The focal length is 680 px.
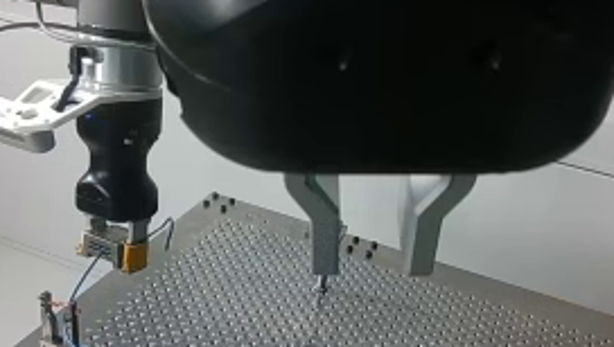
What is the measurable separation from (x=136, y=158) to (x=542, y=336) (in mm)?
567

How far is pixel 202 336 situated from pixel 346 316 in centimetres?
18.6

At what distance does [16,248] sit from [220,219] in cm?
125.1

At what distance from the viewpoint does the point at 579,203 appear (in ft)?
4.40

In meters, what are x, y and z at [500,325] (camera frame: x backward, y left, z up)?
(-0.885, -0.253, -0.199)

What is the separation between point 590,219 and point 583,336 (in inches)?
20.19

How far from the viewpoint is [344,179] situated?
4.932 ft

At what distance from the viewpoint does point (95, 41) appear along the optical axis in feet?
1.88

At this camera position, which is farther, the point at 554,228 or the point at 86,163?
the point at 86,163

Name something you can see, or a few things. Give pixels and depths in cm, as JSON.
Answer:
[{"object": "clip", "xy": [57, 325], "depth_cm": 57.0}]

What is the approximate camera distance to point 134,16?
0.57 m

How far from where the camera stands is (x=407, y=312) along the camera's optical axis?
2.899 ft

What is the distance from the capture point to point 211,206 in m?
1.07

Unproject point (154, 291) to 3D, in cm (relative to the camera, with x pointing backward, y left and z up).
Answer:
(-85.7, 19.1, -14.9)

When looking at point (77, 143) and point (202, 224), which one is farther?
point (77, 143)

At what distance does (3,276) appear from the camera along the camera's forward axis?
1.92 metres

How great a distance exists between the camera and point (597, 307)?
1403 mm

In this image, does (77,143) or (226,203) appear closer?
(226,203)
